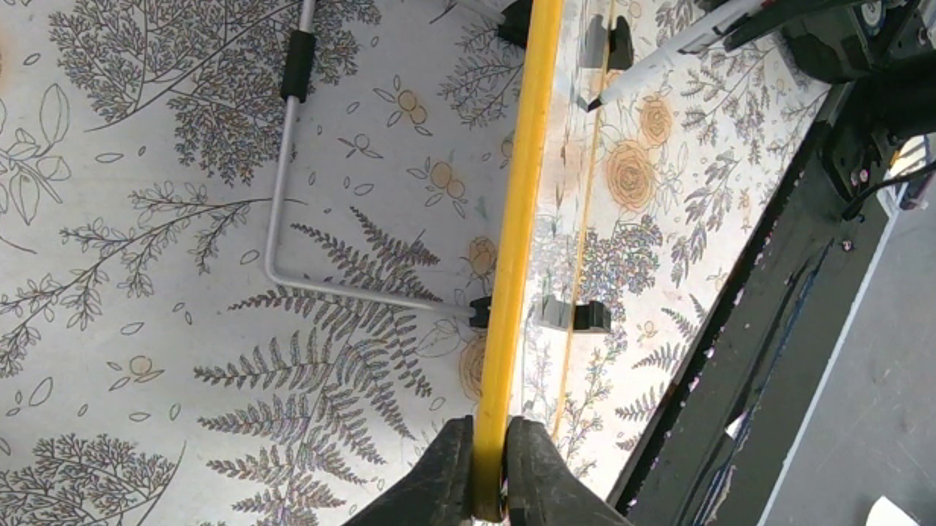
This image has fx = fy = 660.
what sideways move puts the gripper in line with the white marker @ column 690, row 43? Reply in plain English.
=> To be in line with the white marker @ column 690, row 43, the fingertips should slide 0.067 meters right.
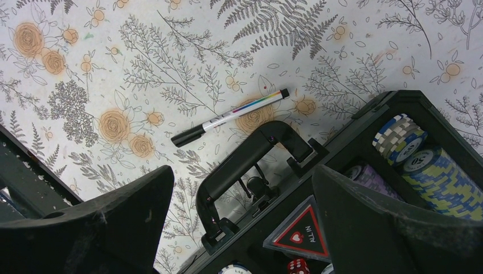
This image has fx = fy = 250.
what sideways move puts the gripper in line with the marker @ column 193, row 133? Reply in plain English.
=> To be in line with the marker @ column 193, row 133, the fingertips should slide 0.055 meters left.
